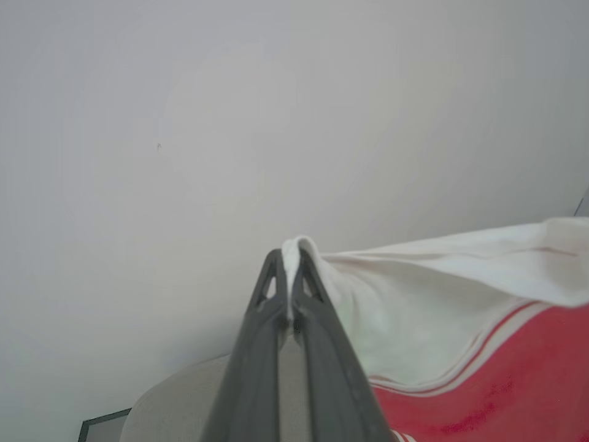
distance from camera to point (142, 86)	34.1 cm.
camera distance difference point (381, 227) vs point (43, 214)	13.4 cm.
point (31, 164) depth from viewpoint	36.4 cm.
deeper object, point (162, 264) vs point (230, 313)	Point (230, 313).
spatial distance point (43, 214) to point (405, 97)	53.0 cm.
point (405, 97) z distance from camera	40.7 cm.
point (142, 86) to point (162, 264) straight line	28.2 cm.
